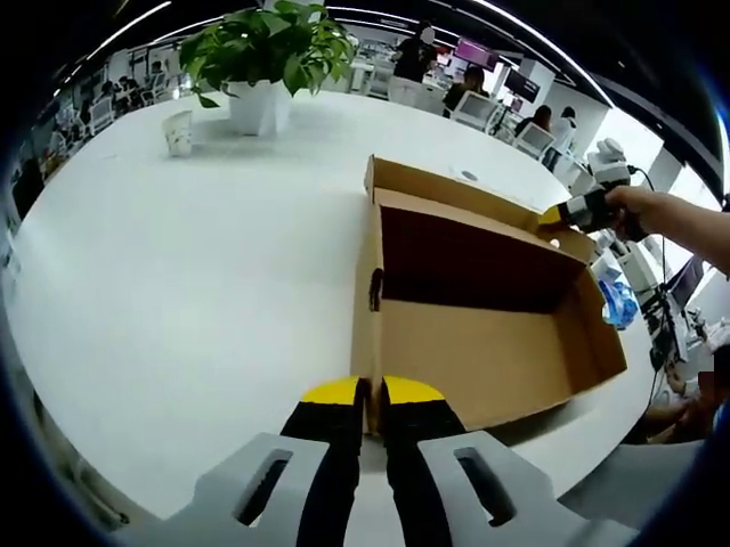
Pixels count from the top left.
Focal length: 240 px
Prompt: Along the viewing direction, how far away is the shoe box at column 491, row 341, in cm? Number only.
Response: 21

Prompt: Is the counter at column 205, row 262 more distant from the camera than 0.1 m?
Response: Yes

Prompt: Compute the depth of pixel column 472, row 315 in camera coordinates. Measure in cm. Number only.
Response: 23

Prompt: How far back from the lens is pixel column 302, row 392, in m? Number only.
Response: 0.17

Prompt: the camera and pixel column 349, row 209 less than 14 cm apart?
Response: No

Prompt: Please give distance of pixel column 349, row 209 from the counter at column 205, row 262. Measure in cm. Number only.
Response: 19

